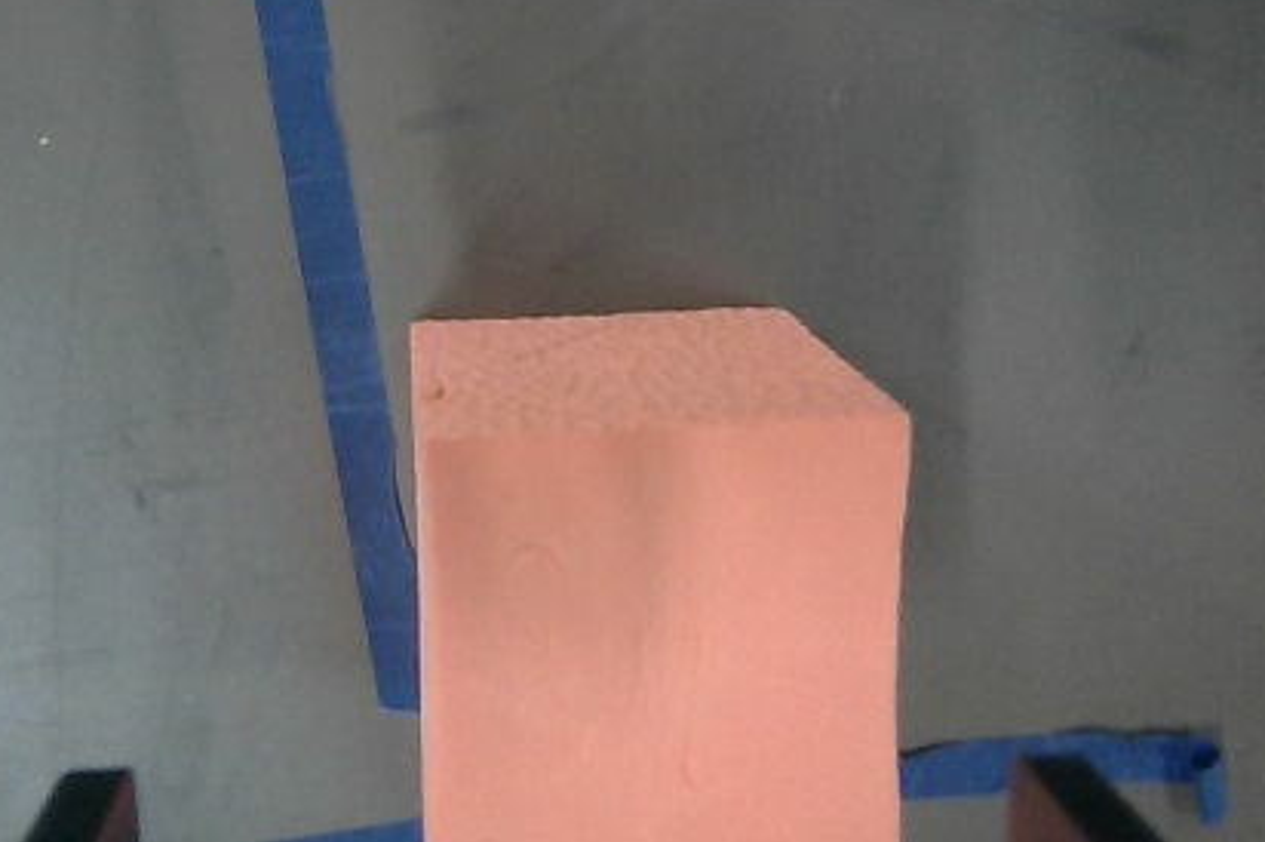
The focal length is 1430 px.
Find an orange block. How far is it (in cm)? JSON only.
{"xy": [661, 613], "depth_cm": 17.1}
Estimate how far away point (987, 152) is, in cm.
22.2
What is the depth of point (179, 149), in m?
0.217
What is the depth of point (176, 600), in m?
0.231
